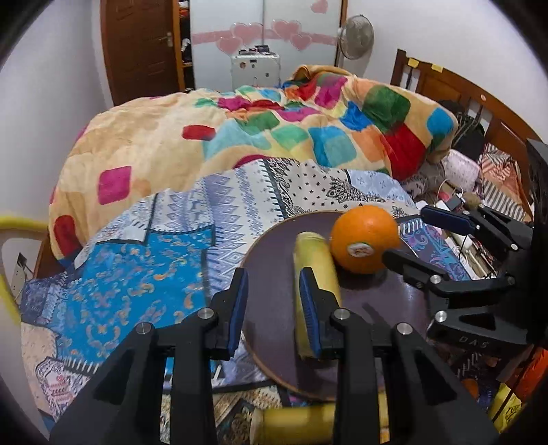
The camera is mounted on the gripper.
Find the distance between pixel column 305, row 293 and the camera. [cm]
10.2 cm

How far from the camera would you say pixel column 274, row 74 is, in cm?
127.3 cm

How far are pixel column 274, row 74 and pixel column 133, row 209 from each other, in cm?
145.1 cm

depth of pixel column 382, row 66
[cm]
118.2 cm

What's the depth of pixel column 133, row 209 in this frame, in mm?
311 mm

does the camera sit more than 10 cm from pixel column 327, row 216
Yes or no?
Yes

